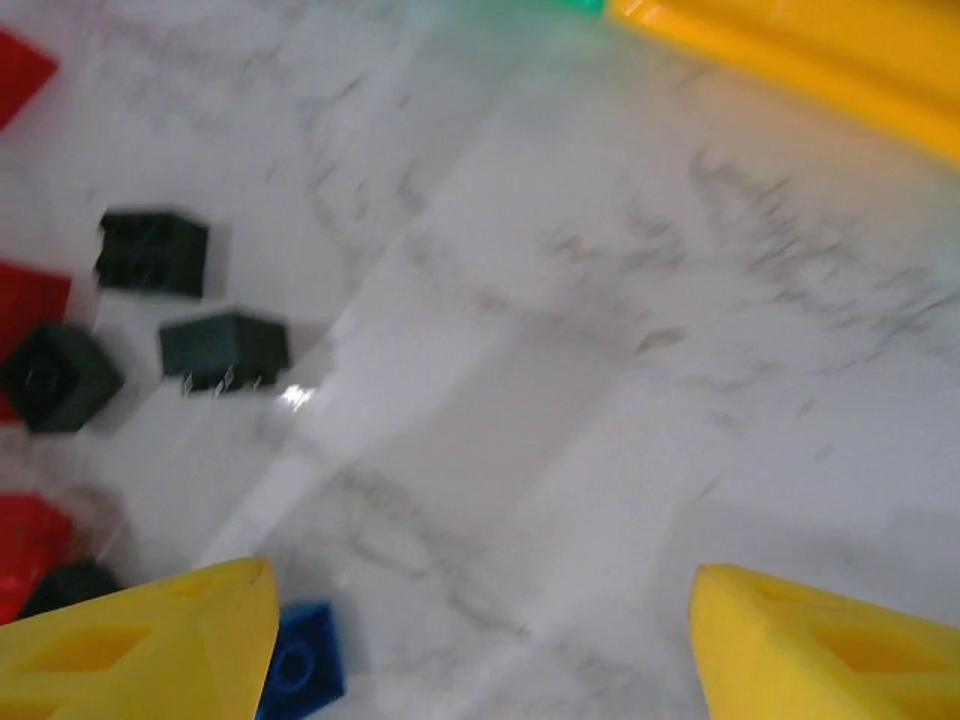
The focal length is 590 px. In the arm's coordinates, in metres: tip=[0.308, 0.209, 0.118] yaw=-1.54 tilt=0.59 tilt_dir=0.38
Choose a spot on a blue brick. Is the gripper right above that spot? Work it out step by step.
Blue brick: at (303, 660)
Going straight down, the gripper lands at: (556, 509)
Gap right in the picture ~ -0.082 m
Gap up in the picture ~ -0.050 m
Picture right, in the arm's axes = (cos(yaw), sin(yaw)) = (cos(-1.54), sin(-1.54)) = (0.031, -1.000)
Picture up, in the arm's axes = (-sin(yaw), cos(yaw)) = (1.000, 0.031)
Move = gap right * picture right + gap up * picture up = -0.082 * (0.031, -1.000) + (-0.050) * (1.000, 0.031) = (-0.053, 0.080) m
Goal = tip + move = (0.308, 0.209) + (-0.053, 0.080) = (0.255, 0.289) m
Distance to move = sqrt((-0.053)**2 + 0.080**2) = 0.096 m
Lined up (within 0.02 m)? 0.096 >= 0.02, so no
